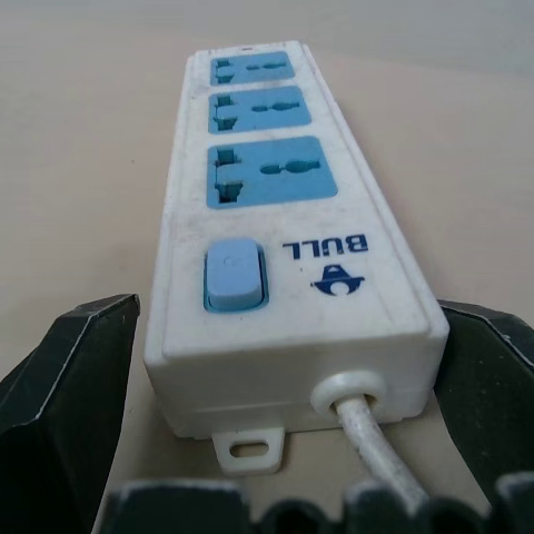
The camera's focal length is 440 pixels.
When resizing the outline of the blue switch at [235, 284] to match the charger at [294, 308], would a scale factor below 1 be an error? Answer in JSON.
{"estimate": "yes"}
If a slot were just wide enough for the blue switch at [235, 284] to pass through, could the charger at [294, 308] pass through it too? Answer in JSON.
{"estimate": "no"}
